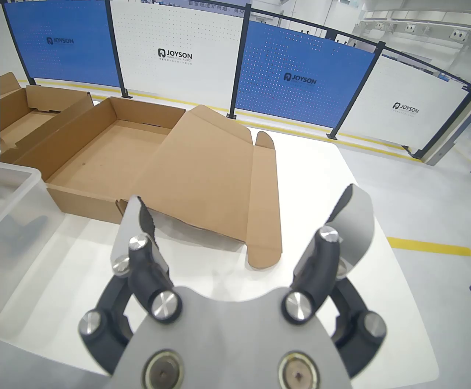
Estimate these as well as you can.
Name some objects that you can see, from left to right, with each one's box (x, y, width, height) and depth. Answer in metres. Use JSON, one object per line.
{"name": "open brown cardboard box", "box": [16, 98, 265, 170], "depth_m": 0.353}
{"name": "white barrier panel", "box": [111, 1, 132, 108], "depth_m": 1.996}
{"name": "blue barrier panel", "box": [236, 21, 137, 106], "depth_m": 2.056}
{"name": "white barrier panel", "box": [340, 56, 127, 93], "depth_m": 2.119}

